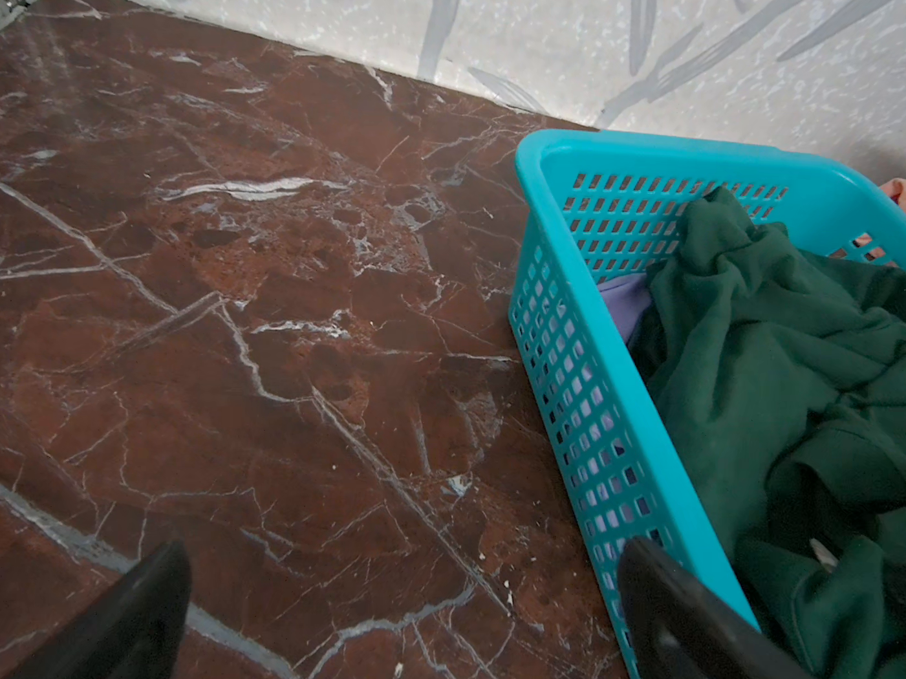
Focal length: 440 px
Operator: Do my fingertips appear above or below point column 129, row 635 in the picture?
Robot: above
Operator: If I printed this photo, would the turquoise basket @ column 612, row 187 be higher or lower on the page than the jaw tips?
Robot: higher
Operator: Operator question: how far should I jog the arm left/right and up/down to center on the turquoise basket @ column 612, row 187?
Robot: right 124 millimetres, up 37 millimetres
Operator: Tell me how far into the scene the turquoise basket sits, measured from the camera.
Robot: ~254 millimetres
